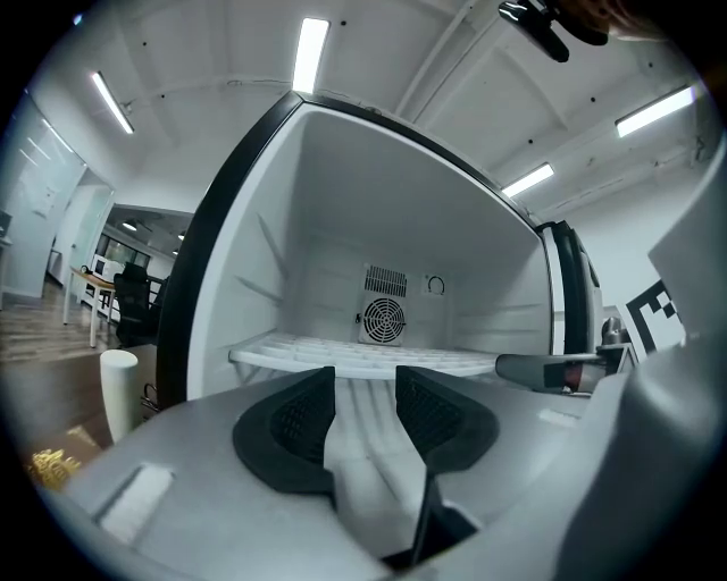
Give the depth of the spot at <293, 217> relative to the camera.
about 17.2 centimeters

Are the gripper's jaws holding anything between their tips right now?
No, the space between the jaw tips is empty.

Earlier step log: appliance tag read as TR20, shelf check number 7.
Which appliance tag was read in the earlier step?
TR20

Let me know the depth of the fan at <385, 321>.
about 30.2 centimeters

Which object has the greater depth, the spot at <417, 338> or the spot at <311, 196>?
the spot at <417, 338>

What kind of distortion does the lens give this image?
Strong fisheye curvature with dark corners

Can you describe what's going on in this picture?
A gripper with two black jaws points into an open, empty white compartment that looks like a small fridge, with a white rack and a round vent at the back. Around it is a bright office-like room with ceiling lights, a desk and a black chair on the left.

